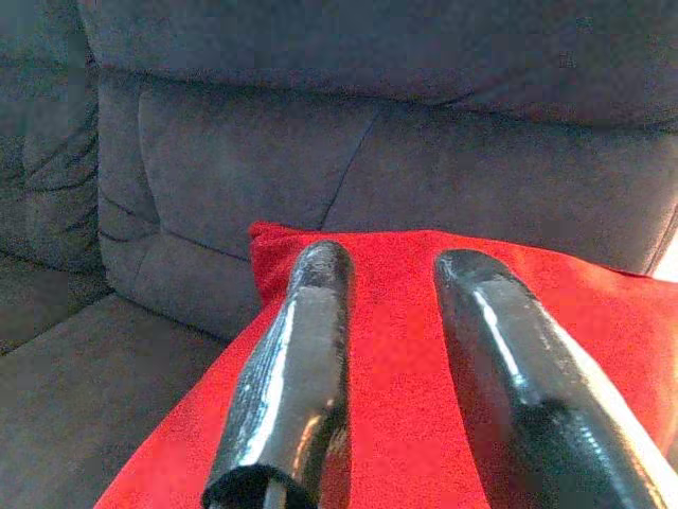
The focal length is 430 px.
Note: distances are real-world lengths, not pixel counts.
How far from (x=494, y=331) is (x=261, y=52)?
0.395 meters

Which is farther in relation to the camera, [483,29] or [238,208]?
[238,208]

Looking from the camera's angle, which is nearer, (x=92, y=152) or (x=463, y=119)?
(x=463, y=119)

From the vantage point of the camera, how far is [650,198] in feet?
1.044

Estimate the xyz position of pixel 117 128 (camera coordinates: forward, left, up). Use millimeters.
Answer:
(522, 271, 146)

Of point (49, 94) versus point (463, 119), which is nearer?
point (463, 119)

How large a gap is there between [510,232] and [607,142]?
94mm

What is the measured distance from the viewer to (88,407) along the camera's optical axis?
0.457m

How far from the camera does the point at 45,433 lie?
43.3 centimetres

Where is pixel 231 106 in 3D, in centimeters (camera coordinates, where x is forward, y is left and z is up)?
(44.1, 11.1, 14.6)

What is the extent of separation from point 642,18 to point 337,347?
1.066ft

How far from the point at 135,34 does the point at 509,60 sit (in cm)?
38.3

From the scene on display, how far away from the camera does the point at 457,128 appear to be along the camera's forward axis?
1.162 feet

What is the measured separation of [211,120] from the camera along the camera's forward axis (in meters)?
0.455

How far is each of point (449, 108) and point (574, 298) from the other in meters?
0.177

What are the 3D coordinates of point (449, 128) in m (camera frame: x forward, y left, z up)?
(0.357, -0.091, 0.100)

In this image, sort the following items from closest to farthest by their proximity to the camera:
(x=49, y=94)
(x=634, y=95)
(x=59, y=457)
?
(x=634, y=95) → (x=59, y=457) → (x=49, y=94)

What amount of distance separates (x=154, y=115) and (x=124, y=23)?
95mm

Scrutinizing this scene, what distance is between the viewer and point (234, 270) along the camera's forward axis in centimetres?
47.8

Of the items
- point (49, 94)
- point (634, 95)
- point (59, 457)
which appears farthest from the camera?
point (49, 94)

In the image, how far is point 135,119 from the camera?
19.91 inches

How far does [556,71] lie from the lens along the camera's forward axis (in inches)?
11.95

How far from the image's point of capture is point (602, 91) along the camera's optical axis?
0.988 feet
